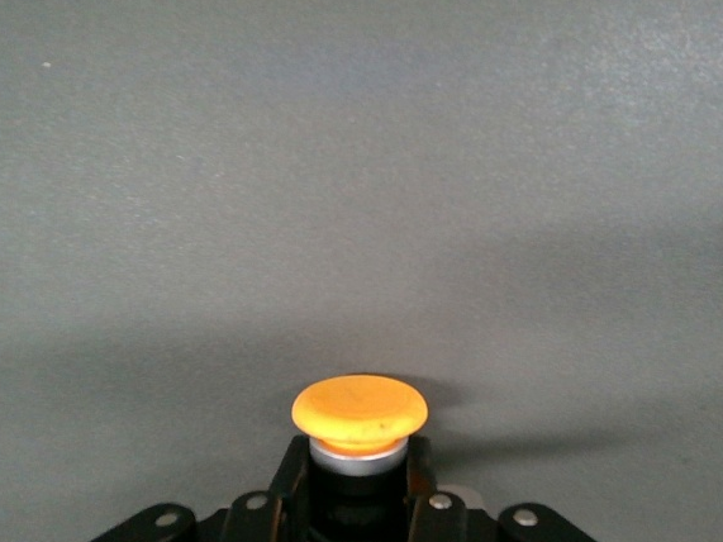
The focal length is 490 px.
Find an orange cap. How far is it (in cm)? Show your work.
Location: (360, 414)
Opposite edges: (293, 421), (428, 409)
Span in pixels = sqrt((428 - 293)^2 + (421 - 409)^2) = 136 px
Actual span ≈ 4.0 cm
Depth = focal length * actual span / span in pixels = 490 * 4.0 / 136 = 14.4 cm
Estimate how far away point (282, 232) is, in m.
0.159
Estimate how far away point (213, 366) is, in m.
0.168
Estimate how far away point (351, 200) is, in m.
0.157
